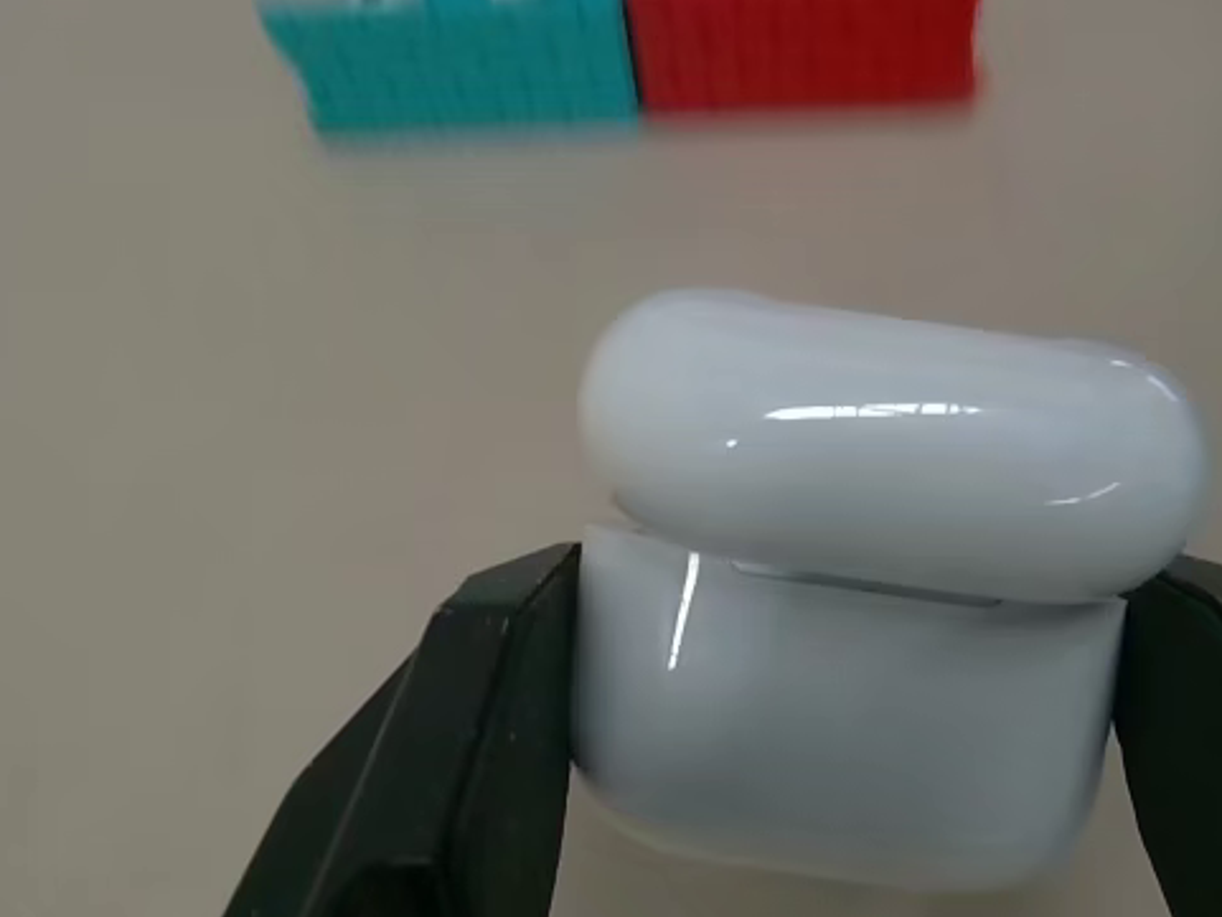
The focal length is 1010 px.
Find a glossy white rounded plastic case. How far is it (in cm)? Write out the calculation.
Position in the image: (849, 656)
Edge pixels: (833, 874), (910, 323)
Span in the image = √((910 − 833)² + (874 − 323)²) = 556 px
Real span ≈ 4.8 cm
Depth = focal length × real span ÷ span in the image = 1010 × 4.8 ÷ 556 = 8.7 cm
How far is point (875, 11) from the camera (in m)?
0.187
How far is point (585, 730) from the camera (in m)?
0.091
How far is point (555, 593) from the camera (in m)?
0.088
